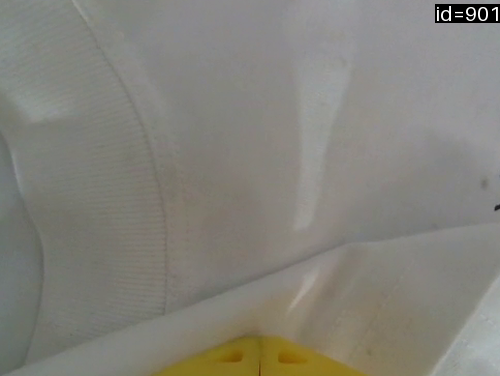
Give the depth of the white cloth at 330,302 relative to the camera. 9.7 cm from the camera.
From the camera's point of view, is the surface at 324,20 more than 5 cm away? yes
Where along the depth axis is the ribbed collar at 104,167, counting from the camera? Its depth is about 9.4 cm.
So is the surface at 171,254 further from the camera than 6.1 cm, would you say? yes
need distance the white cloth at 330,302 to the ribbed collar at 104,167 Approximately 6.2 cm.
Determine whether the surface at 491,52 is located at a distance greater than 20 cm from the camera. no
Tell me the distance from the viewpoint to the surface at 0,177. 9.4 cm from the camera.
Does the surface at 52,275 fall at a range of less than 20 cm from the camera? yes
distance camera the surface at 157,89 Its depth is about 9.6 cm.
